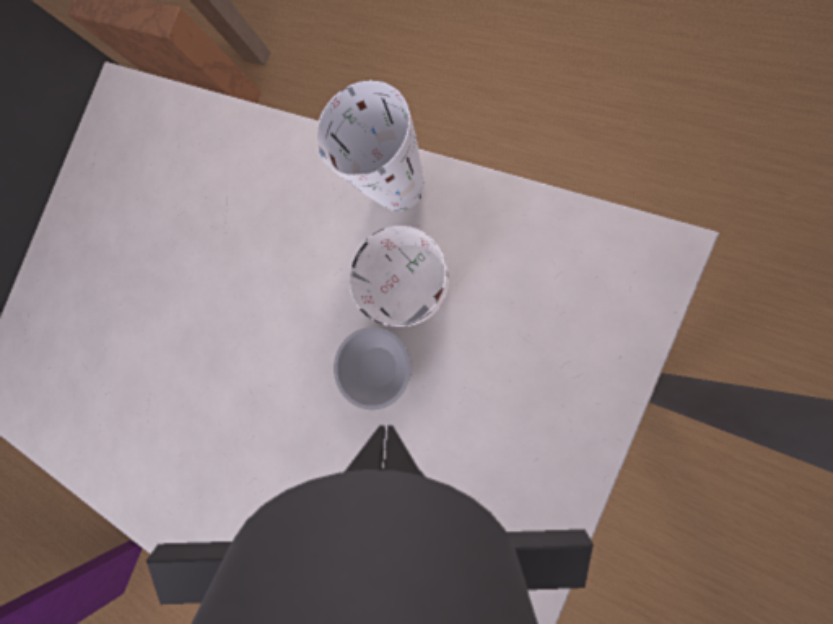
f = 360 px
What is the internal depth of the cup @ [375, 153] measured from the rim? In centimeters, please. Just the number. 12.3
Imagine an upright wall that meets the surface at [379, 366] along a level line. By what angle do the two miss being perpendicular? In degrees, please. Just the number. 0
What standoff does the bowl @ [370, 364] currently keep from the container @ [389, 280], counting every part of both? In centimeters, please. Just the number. 0.7
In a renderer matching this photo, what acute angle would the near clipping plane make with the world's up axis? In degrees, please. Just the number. 75
